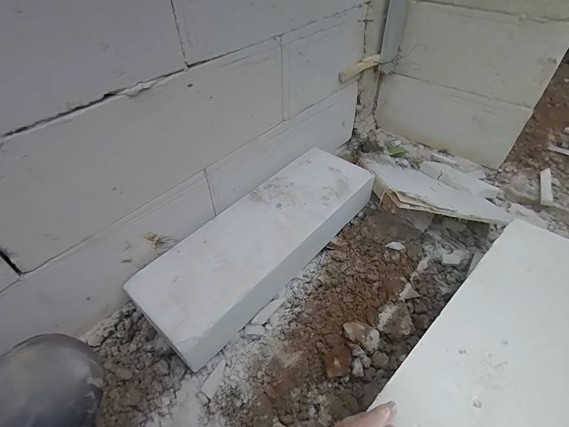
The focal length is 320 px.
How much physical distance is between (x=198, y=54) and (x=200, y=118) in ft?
0.39

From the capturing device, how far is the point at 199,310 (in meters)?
0.58

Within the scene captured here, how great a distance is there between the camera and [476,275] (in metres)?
0.51

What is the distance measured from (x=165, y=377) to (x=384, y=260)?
1.728 ft

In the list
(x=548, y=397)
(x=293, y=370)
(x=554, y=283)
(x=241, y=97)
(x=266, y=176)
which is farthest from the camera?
(x=266, y=176)

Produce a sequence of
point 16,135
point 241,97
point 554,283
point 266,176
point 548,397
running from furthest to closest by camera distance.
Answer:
point 266,176 → point 241,97 → point 554,283 → point 16,135 → point 548,397

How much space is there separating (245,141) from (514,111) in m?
0.75

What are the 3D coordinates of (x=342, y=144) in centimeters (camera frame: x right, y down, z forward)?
(20.4, -24.2, 114.3)

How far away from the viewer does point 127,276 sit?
0.67 m

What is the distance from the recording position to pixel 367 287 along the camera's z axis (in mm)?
732

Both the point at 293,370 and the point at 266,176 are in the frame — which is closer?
the point at 293,370

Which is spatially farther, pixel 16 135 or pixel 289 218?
pixel 289 218

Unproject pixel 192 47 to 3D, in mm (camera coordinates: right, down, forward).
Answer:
(-150, -273, 533)

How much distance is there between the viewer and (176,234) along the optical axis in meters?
0.71

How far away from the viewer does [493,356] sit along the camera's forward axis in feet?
1.37

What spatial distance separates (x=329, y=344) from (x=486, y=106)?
0.80m

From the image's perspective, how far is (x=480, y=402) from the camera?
0.38 m

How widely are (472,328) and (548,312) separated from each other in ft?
0.36

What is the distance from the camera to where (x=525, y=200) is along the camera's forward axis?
3.114 ft

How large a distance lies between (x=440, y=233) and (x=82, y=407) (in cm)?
79.5

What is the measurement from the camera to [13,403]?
33.4 centimetres

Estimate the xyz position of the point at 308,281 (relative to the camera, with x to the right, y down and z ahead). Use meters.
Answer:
(0.056, 0.158, 0.749)
